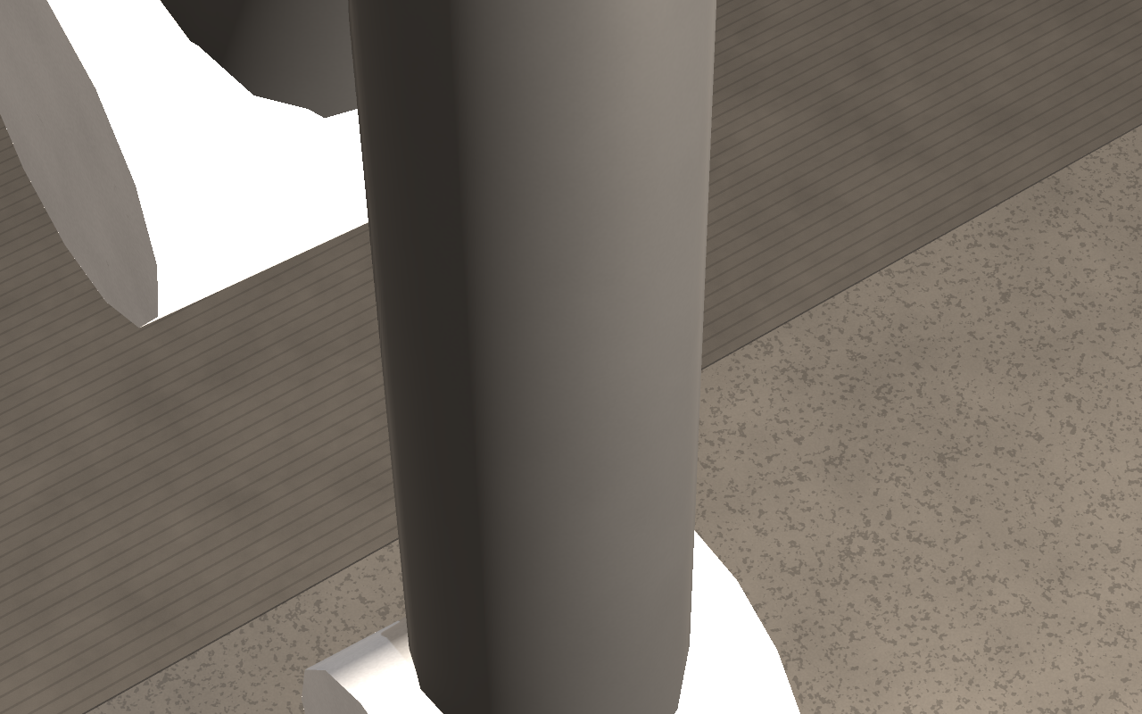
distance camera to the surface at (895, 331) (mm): 967
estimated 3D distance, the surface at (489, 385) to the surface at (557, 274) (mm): 34
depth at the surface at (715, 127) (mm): 2244
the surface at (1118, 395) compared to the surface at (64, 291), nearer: surface at (1118, 395)
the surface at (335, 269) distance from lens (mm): 2136
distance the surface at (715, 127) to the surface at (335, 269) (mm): 356
